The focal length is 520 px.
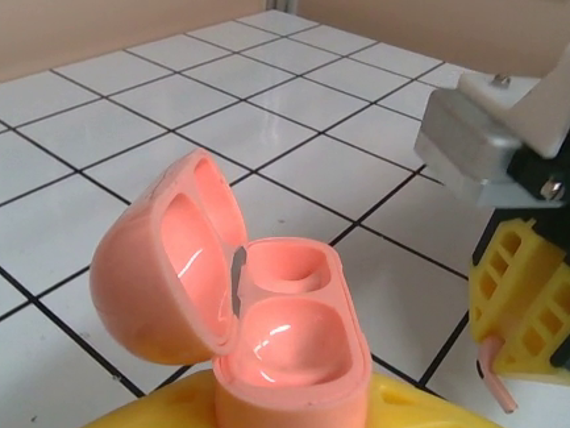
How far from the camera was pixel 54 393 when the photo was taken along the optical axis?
0.253 m

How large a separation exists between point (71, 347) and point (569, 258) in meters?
0.241

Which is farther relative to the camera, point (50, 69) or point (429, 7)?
point (429, 7)

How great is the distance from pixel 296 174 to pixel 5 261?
0.227m

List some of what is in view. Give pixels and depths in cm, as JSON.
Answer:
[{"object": "coral charging case", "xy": [288, 422], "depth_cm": 6.1}]

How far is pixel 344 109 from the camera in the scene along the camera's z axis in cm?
54.6

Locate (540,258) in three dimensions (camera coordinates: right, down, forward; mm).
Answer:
(104, 18, 213)

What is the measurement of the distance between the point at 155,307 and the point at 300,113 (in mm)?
487

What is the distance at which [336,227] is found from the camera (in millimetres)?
383

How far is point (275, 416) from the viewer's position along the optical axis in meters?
0.061

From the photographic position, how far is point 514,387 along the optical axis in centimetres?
28.2

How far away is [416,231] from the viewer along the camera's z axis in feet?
1.270

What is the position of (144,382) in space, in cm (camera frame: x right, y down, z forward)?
(-7.2, 8.6, 26.4)

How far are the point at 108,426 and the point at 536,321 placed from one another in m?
0.180

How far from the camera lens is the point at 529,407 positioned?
271 mm

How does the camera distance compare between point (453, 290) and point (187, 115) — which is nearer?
point (453, 290)

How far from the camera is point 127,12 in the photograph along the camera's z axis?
667 millimetres

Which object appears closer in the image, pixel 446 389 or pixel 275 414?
pixel 275 414
